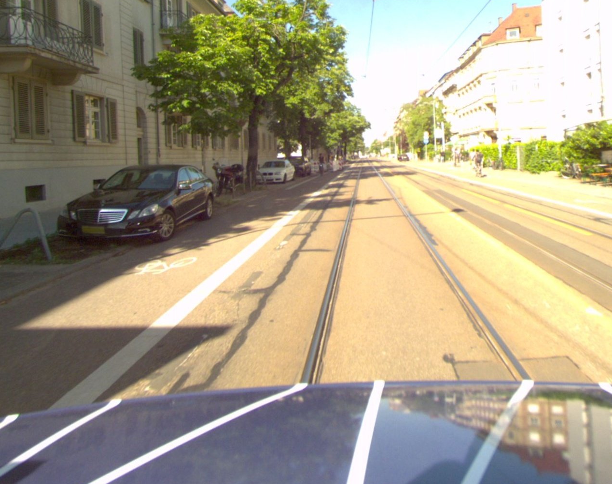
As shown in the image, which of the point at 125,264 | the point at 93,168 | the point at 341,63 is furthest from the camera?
the point at 341,63

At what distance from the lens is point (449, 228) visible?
9.08 metres

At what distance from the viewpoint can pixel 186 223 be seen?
11.2 meters

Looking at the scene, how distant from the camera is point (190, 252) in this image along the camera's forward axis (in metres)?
8.74

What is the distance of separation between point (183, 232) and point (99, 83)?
8707 millimetres

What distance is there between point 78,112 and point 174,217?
8.16m

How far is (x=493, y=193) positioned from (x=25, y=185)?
1475cm

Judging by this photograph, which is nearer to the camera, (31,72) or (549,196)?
(31,72)

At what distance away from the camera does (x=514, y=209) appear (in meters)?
11.2

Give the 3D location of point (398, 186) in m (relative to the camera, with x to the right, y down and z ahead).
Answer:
(4.53, -2.62, 20.38)

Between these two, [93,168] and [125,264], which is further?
[93,168]

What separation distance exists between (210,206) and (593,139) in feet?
53.4

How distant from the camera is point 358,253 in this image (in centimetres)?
747

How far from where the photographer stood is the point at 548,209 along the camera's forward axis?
36.0ft

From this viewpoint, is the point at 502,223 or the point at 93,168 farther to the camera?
the point at 93,168

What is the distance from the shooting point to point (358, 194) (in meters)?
17.7

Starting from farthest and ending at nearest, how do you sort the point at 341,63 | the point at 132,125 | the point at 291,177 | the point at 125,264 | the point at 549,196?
the point at 341,63, the point at 291,177, the point at 132,125, the point at 549,196, the point at 125,264

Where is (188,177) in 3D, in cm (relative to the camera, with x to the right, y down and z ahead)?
(-270, -162, 1110)

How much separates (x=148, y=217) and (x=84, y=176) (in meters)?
8.04

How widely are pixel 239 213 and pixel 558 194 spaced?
1132 centimetres

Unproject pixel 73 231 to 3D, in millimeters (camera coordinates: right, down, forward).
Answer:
(-3964, -284, 8677)

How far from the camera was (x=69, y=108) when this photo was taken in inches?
591

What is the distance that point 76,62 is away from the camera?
15.2 meters
